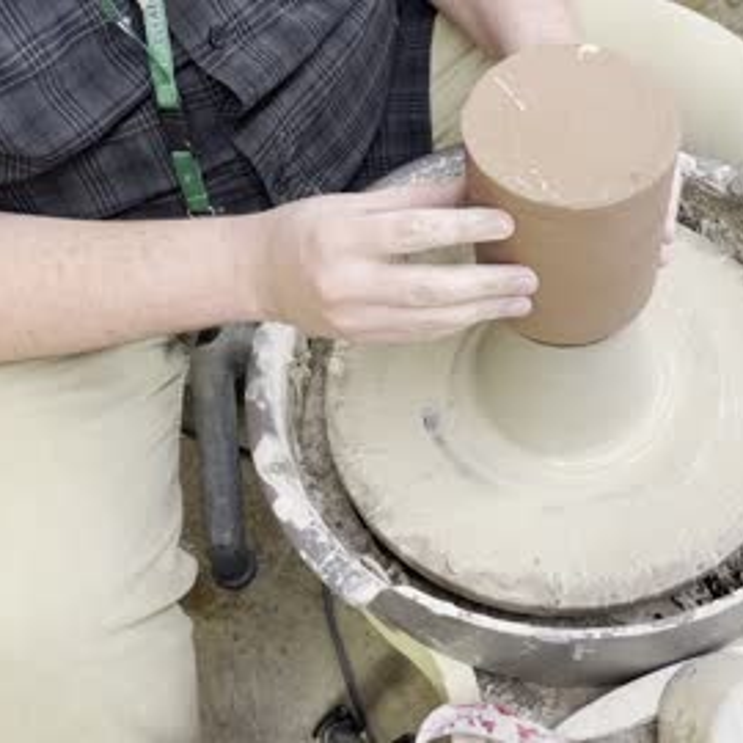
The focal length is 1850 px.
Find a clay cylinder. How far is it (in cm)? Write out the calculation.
Position in the image: (573, 182)
Endpoints: (557, 48), (593, 342)
Apparent size = sqrt((593 - 557)^2 + (342 - 48)^2) = 296 px
Real size: about 16.2 cm
Distance = focal length * real size / apparent size = 1850 * 16.2 / 296 = 101.2 cm
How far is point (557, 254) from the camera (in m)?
1.025
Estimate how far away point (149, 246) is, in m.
1.119
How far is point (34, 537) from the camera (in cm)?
114.4
